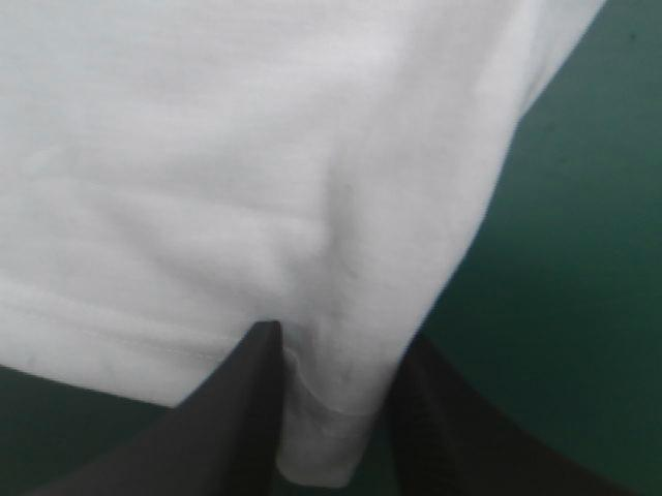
required lateral move for the T-shirt near (221, 165):
Left
Tool tip up/down in camera frame to the T-shirt near (221, 165):
Up
